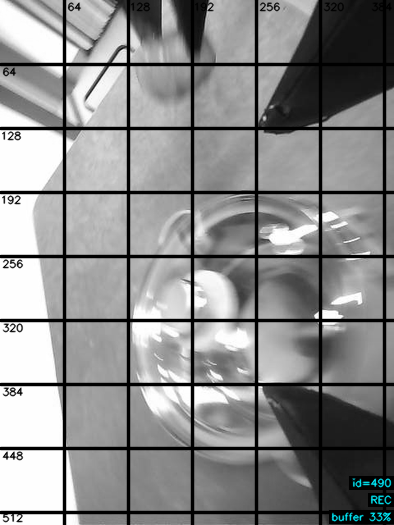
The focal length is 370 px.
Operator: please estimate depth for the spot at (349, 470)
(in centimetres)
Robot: 8.5 centimetres
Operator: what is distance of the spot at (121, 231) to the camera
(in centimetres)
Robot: 75.4 centimetres
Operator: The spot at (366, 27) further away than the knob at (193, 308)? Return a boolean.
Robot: False
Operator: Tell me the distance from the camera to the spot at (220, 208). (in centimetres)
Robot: 40.1 centimetres
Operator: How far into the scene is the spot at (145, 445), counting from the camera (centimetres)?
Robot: 56.1 centimetres
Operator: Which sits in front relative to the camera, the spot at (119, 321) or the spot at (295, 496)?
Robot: The spot at (295, 496)
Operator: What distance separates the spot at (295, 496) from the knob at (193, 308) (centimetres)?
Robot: 25.7 centimetres
